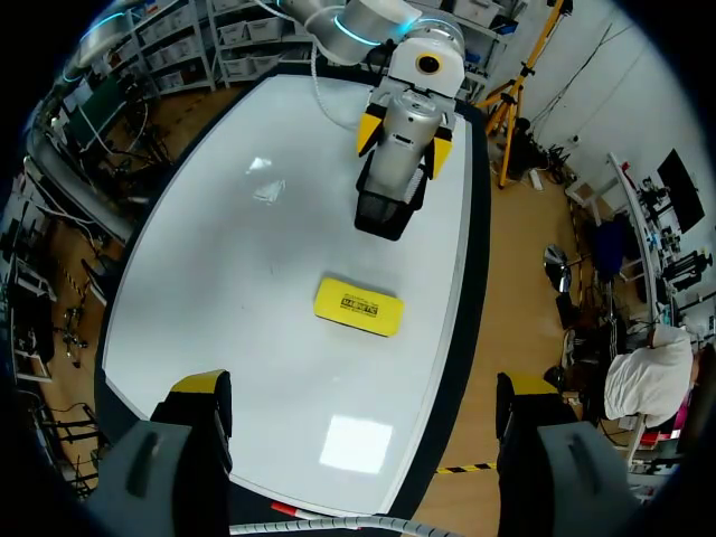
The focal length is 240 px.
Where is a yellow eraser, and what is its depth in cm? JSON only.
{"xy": [347, 304], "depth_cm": 28.7}
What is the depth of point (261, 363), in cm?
27.8
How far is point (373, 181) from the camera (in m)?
0.252
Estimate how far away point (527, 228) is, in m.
1.397
